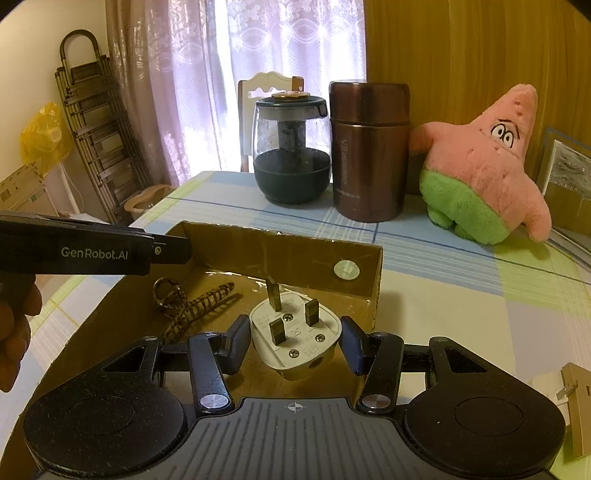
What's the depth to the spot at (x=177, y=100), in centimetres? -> About 136.6 cm.
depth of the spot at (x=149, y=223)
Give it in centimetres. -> About 41.4 cm.
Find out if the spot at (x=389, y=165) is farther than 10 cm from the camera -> Yes.
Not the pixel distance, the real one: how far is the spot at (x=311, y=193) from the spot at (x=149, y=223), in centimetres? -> About 26.9 cm.
